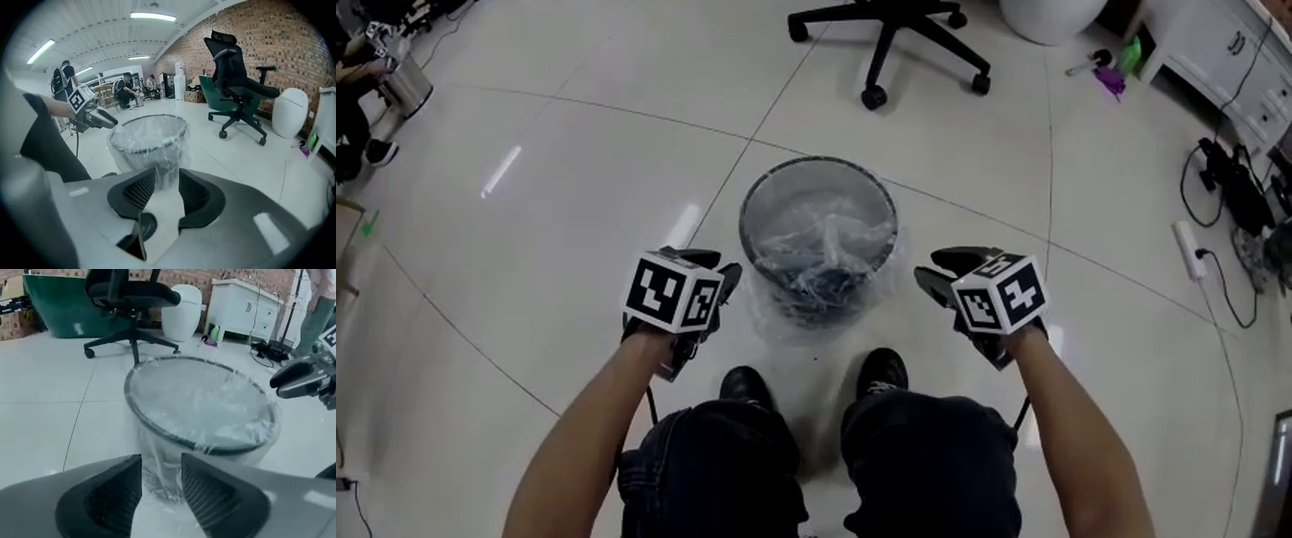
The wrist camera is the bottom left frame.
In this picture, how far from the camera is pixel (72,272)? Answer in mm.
About 1125 millimetres.
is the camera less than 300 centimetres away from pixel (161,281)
Yes.
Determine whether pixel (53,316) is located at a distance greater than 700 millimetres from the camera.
Yes.
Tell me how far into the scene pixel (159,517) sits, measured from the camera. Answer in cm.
About 28.9 centimetres.
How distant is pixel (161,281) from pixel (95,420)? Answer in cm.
About 190.7 centimetres.
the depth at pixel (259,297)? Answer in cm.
About 144.4 centimetres.
